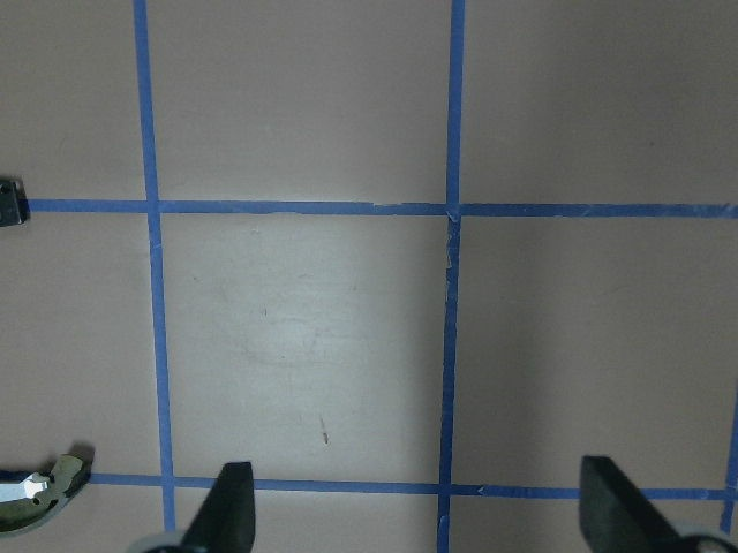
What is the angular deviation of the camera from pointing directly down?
~10°
